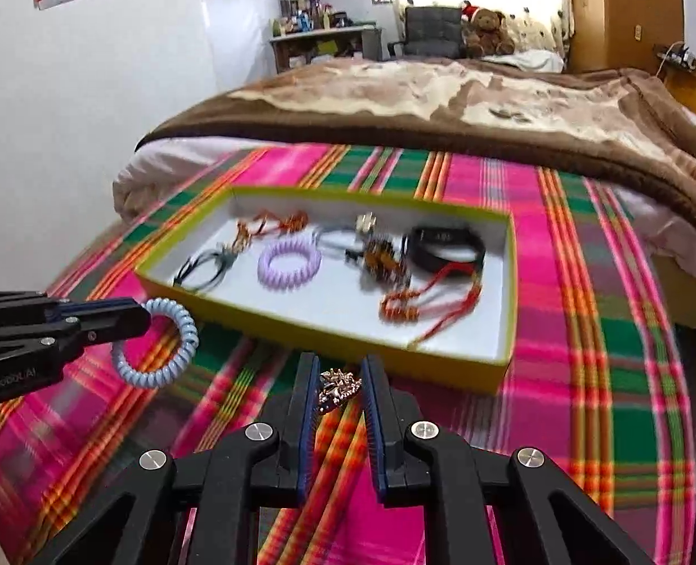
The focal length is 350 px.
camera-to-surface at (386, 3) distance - 198 centimetres
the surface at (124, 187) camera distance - 74 centimetres
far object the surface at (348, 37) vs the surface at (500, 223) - the surface at (348, 37)
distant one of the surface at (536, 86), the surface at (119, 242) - the surface at (536, 86)
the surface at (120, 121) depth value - 120 centimetres
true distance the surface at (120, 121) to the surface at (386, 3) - 207 centimetres
